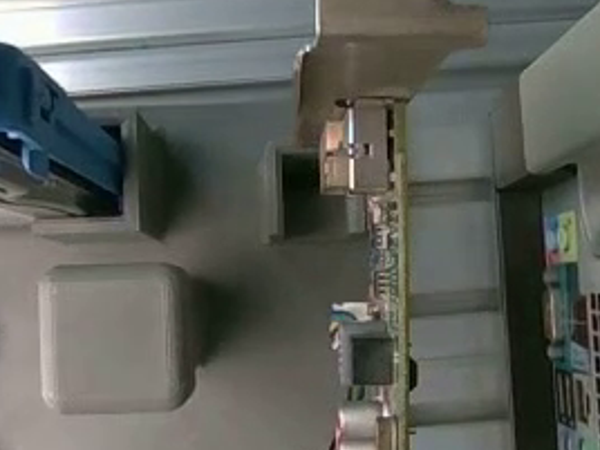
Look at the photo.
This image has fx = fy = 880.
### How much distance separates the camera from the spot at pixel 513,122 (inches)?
Roughly 11.0 in from the viewpoint.

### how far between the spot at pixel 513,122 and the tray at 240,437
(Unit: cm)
My estimate is 14.1 cm.

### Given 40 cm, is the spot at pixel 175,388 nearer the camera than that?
yes

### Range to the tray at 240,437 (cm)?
30.5 cm or so.

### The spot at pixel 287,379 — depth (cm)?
About 30.7 cm.

